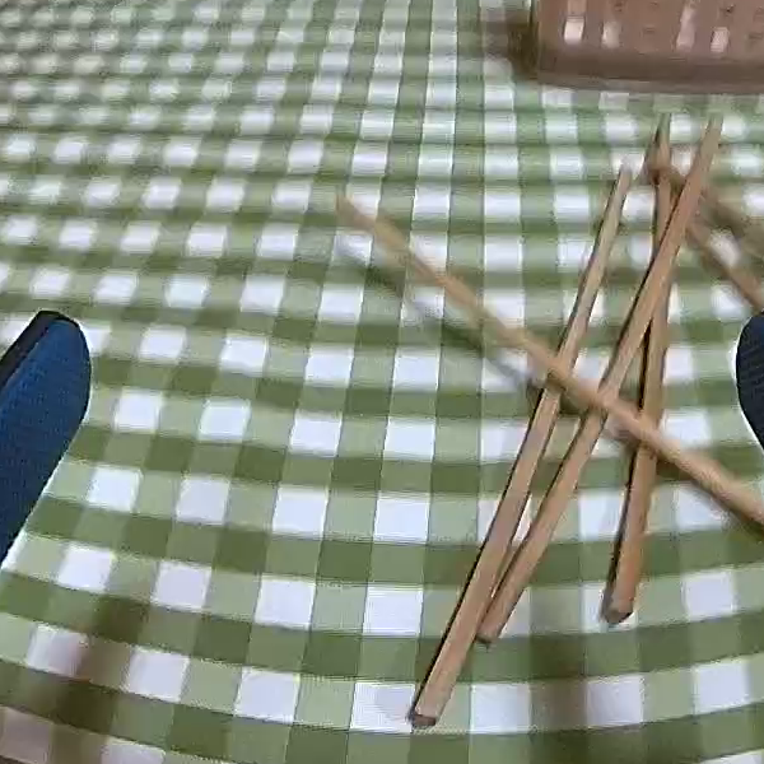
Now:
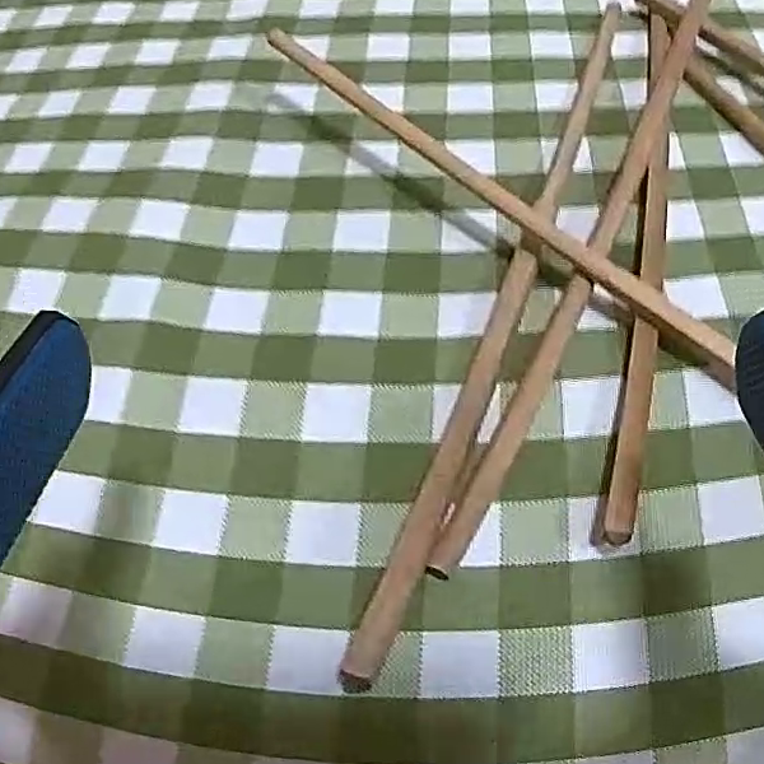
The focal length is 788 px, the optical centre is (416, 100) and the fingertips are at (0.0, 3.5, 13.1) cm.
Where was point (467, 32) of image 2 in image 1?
[500, 187]
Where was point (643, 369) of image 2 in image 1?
[644, 486]
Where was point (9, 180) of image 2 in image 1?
[101, 307]
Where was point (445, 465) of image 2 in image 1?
[489, 558]
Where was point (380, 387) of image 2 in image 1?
[435, 499]
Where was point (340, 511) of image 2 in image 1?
[405, 594]
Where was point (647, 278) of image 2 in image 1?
[648, 413]
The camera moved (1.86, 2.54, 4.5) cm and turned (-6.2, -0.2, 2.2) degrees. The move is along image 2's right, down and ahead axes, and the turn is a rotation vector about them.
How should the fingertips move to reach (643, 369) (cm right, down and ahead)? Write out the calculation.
In image 1: (644, 486)
Lens distortion: too large to triangulate
Estimated depth ≈ 16.5 cm
Right of the camera ≈ 5.1 cm
Down from the camera ≈ 6.1 cm
Offset = (right, down, depth) - fingertips = (5.1, 6.1, 16.5) - (0.0, 3.5, 13.1) = (5.1, 2.6, 3.4) cm
Between the fingers? no
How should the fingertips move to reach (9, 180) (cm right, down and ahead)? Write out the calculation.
In image 1: (101, 307)
Lens distortion: too large to triangulate
Estimated depth ≈ 22.9 cm
Right of the camera ≈ -13.1 cm
Down from the camera ≈ 2.6 cm
Offset = (right, down, depth) - fingertips = (-13.1, 2.6, 22.9) - (0.0, 3.5, 13.1) = (-13.1, -0.9, 9.8) cm
Between the fingers? no
